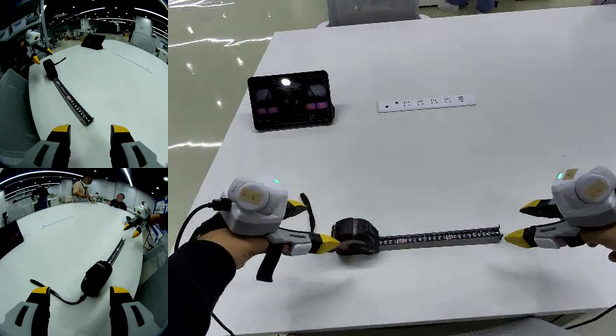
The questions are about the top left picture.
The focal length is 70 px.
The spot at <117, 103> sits 20 centimetres from the camera.
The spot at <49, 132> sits 16 centimetres from the camera.
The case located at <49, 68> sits 31 centimetres from the camera.
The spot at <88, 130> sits 16 centimetres from the camera.
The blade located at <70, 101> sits 21 centimetres from the camera.
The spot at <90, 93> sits 24 centimetres from the camera.
